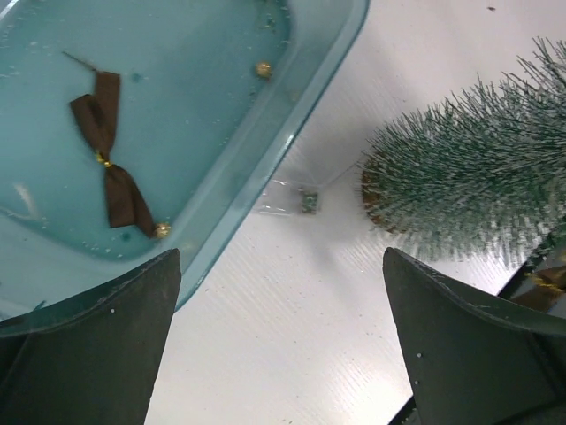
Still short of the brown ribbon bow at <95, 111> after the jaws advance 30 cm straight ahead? No.
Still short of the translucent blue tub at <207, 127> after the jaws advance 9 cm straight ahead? Yes.
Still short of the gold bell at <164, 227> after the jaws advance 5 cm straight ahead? Yes.
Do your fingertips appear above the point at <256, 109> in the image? No.
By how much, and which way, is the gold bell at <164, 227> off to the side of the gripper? 10.3 cm left.
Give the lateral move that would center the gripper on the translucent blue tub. 6.8 cm left.
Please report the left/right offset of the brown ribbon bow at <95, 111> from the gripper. 15.3 cm left.
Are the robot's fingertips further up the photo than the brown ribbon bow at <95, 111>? No.
